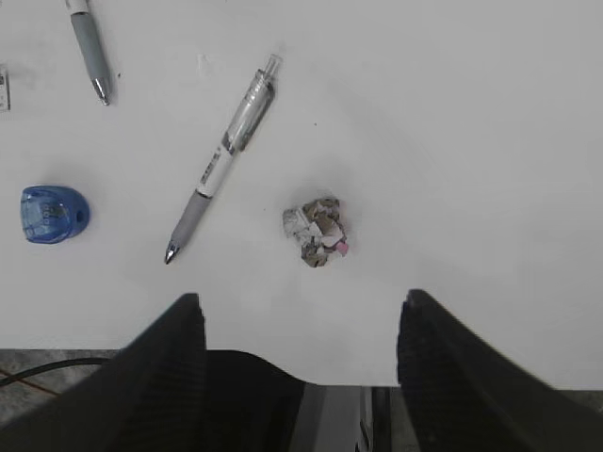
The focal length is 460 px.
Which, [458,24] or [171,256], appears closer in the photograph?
[458,24]

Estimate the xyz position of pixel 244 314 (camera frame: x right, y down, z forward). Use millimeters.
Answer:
(-40, 73, 313)

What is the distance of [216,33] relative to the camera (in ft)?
0.924

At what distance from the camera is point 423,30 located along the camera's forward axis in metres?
0.264

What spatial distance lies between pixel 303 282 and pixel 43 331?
7.74 inches

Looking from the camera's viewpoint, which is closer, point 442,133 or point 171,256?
point 442,133

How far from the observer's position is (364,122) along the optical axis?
10.95 inches

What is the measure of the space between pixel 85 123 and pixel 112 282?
10.9 centimetres

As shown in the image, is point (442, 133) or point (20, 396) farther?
point (20, 396)

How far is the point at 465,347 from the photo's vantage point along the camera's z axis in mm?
88

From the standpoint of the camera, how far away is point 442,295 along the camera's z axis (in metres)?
0.290

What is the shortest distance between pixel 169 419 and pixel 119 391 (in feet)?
0.061

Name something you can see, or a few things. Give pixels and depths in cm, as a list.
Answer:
- paper ball (317, 231): 26.5 cm
- grey pen (221, 160): 28.6 cm
- blue sharpener (53, 213): 30.2 cm

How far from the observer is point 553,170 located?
0.267 m

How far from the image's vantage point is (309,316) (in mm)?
306

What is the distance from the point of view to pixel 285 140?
28.7 centimetres

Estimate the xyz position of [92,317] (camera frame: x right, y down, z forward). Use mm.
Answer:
(-149, 78, 330)

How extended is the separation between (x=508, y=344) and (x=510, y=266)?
5.1 centimetres
